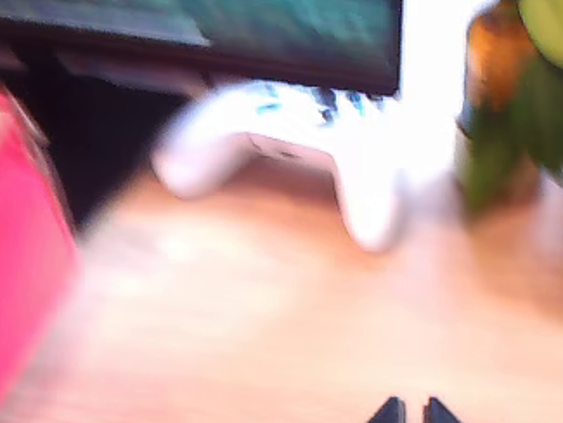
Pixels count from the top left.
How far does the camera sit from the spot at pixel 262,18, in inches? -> It's roughly 15.6 in from the lens.
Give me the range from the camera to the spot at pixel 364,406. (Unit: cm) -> Maybe 38.4 cm.
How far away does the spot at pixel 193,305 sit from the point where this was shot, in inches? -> It's 17.7 in away.
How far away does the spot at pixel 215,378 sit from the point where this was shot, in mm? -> Depth: 406 mm.
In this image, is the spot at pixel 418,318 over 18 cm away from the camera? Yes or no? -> Yes.
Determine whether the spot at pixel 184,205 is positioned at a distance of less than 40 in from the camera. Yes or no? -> Yes.
